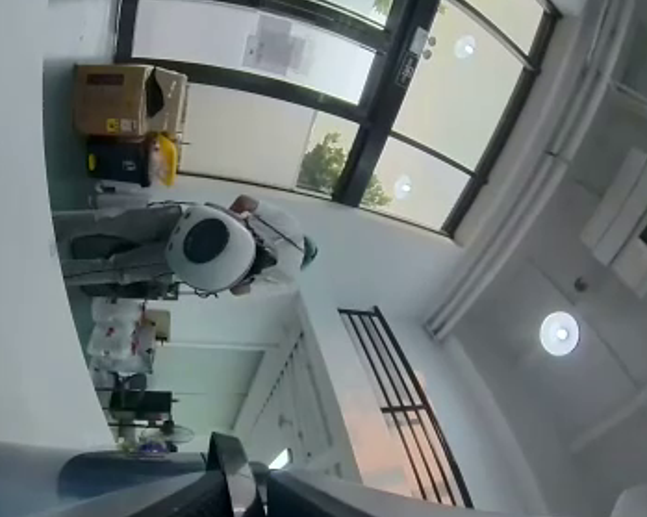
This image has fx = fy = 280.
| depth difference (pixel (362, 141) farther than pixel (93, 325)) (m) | 1.17 |
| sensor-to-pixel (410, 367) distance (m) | 3.48 |
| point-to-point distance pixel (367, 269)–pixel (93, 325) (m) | 3.38 |
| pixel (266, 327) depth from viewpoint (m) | 3.88 |
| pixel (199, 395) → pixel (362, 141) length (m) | 4.83 |
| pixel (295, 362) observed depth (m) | 3.98 |
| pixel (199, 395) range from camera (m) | 4.40 |
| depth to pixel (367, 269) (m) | 3.92 |
